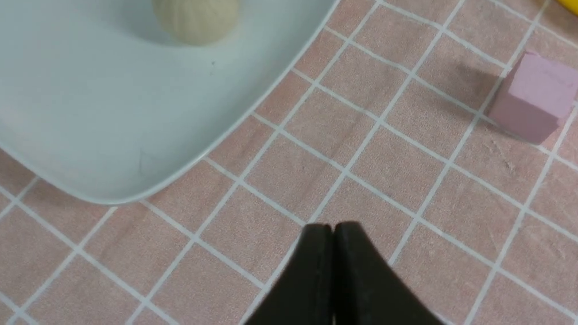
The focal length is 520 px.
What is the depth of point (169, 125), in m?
0.32
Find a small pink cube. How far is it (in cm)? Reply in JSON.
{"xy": [534, 101], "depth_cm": 29.1}
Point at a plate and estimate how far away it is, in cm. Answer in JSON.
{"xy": [108, 104], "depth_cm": 32.1}
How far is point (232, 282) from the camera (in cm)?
27.9
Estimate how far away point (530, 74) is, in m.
0.30
